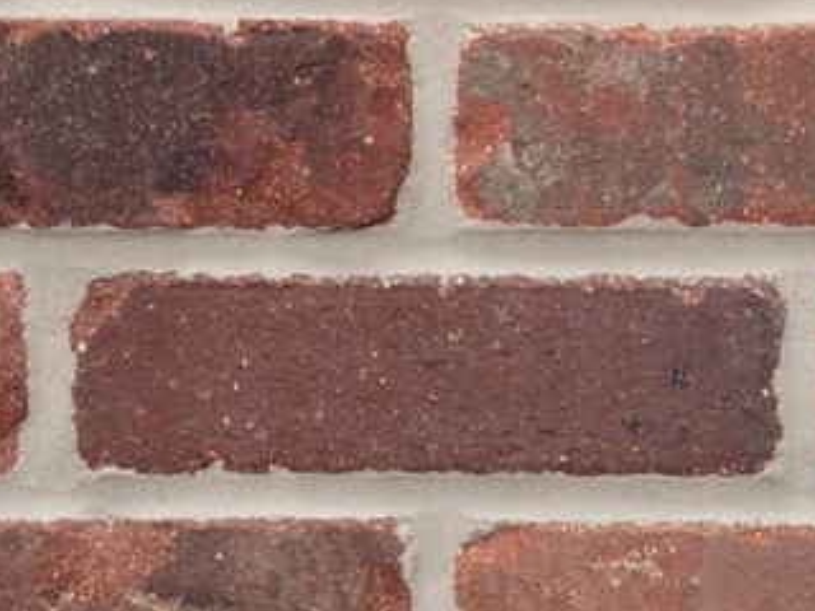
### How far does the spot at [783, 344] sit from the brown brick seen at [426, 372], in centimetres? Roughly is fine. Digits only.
10

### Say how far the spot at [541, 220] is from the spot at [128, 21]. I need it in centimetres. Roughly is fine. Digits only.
13

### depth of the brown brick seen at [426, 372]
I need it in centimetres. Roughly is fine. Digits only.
87

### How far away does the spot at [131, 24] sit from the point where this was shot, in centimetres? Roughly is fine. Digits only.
87

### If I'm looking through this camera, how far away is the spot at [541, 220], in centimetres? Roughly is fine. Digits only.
87

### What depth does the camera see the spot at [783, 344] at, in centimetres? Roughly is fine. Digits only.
88

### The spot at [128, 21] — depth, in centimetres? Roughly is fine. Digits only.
87

